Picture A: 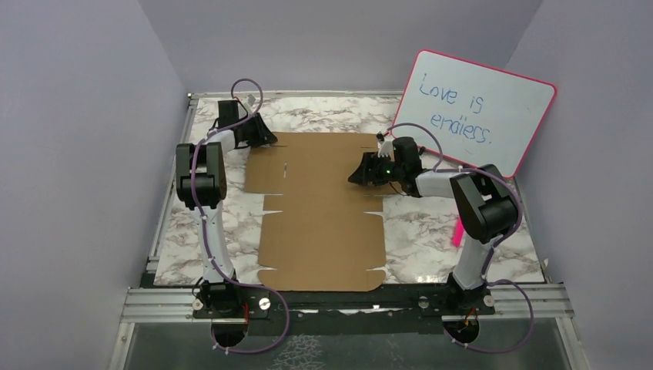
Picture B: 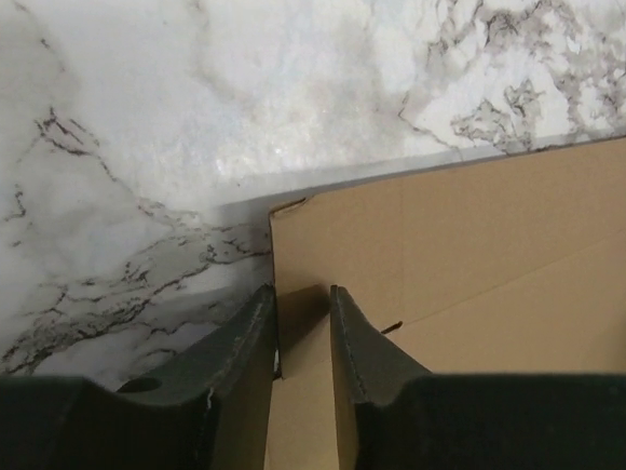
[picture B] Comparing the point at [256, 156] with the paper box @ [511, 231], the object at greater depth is the paper box @ [511, 231].
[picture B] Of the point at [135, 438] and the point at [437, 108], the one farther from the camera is the point at [437, 108].
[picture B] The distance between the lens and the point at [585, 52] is 10.1 inches.
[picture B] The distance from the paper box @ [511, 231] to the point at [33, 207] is 7.8 inches.
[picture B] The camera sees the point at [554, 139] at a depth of 9.7 inches.
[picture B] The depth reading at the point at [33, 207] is 4.5 inches.
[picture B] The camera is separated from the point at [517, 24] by 8.6 inches.
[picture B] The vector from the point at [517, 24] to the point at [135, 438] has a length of 9.4 inches.
